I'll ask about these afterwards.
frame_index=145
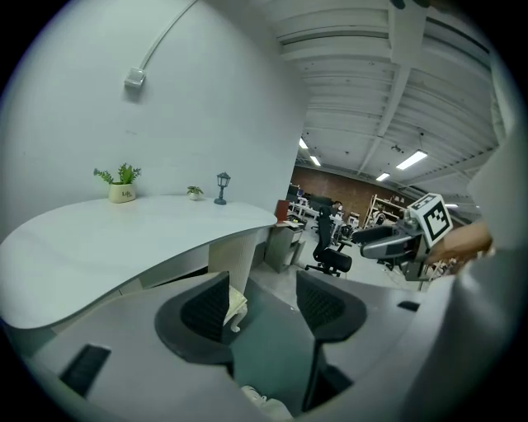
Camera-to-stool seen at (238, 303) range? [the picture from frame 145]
The stool seen at (238, 303) has a depth from the camera of 49.2 cm.
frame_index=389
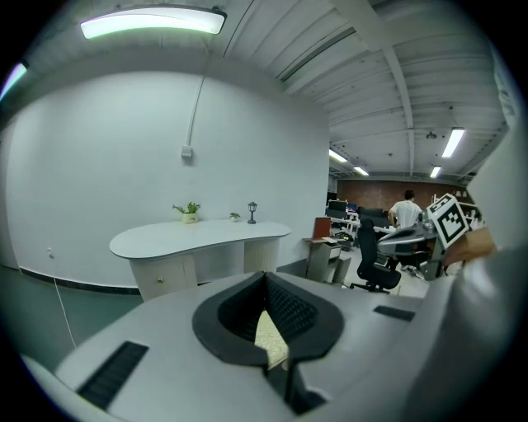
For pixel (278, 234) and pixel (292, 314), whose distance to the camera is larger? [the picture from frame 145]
In terms of distance to the camera, between pixel (278, 234) and pixel (292, 314) the larger belongs to pixel (278, 234).
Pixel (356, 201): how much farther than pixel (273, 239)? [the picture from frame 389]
Pixel (356, 201) is farther from the camera than pixel (273, 239) by 370.1 cm.
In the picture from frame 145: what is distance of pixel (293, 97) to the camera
Along the camera's viewing axis, pixel (293, 97) is 128.4 cm out.
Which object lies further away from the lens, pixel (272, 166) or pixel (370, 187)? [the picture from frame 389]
Of pixel (272, 166) and pixel (370, 187), the one with the larger depth is pixel (370, 187).
